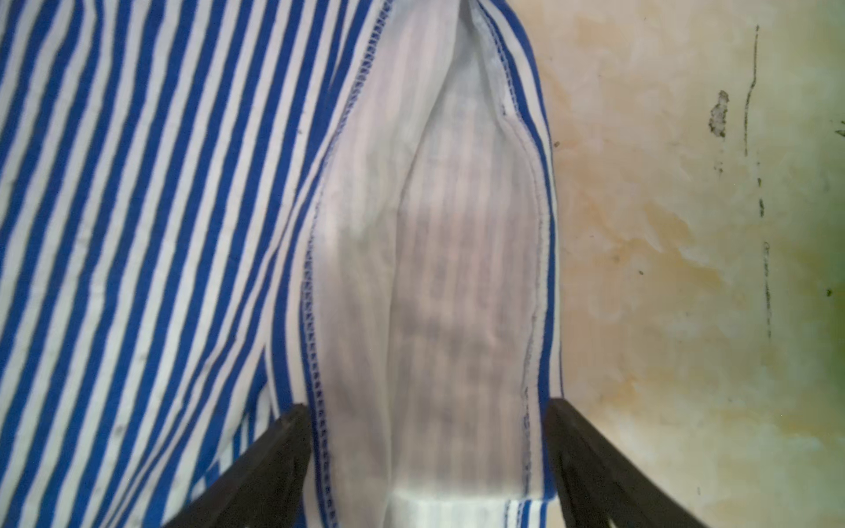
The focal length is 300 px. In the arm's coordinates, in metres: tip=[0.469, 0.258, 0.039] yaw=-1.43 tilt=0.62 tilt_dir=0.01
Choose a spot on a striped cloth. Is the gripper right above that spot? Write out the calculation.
Striped cloth: at (277, 184)
Spot straight below the gripper: (419, 403)
Gap right in the picture ≈ -0.056 m
Gap up in the picture ≈ 0.080 m
Picture right, in the arm's axes = (cos(yaw), sin(yaw)) = (cos(-1.43), sin(-1.43)) = (0.140, -0.990)
Picture up, in the arm's axes = (-sin(yaw), cos(yaw)) = (0.990, 0.140)
Move = gap right · picture right + gap up · picture up = -0.056 · (0.140, -0.990) + 0.080 · (0.990, 0.140) = (0.071, 0.067) m
Target = tip + move = (0.469, 0.258) + (0.071, 0.067) = (0.540, 0.325) m
Length of the move = √(0.071² + 0.067²) = 0.098 m
Lined up (within 0.02 m)? 0.098 ≥ 0.02, so no
